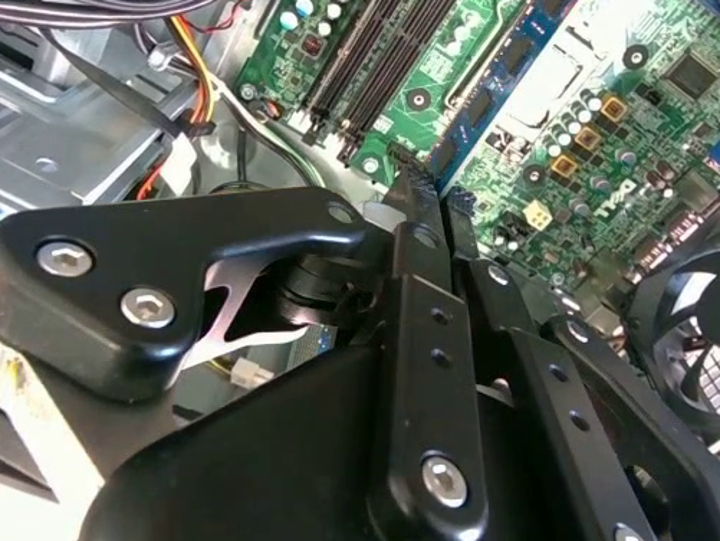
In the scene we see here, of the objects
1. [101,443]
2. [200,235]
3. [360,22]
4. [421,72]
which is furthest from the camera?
[421,72]

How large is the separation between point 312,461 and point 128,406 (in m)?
0.02

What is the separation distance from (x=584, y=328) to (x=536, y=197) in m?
0.20

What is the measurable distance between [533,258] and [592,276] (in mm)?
39

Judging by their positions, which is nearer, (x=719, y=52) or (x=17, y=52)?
(x=719, y=52)

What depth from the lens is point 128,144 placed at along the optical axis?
0.672 feet

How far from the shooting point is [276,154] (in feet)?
1.00

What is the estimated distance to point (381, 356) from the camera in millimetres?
87

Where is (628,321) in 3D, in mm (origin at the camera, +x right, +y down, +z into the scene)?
(129, 25, 270)

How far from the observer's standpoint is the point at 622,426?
102mm

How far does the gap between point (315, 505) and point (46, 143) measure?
169 mm

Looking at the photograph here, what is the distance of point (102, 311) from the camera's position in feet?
0.23

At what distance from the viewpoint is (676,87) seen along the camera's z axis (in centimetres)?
26.5

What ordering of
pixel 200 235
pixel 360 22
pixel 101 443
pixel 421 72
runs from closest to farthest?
pixel 101 443, pixel 200 235, pixel 360 22, pixel 421 72

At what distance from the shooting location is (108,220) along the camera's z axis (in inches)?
3.32

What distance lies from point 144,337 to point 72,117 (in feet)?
0.54

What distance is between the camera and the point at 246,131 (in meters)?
0.29

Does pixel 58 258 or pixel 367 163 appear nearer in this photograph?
pixel 58 258

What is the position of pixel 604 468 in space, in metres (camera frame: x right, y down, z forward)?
(0.033, 0.026, 0.076)

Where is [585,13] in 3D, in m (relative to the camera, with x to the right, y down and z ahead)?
(0.103, -0.117, 0.250)

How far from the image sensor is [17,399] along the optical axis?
2.96 inches

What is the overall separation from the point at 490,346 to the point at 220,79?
212 millimetres

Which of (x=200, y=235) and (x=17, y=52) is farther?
(x=17, y=52)
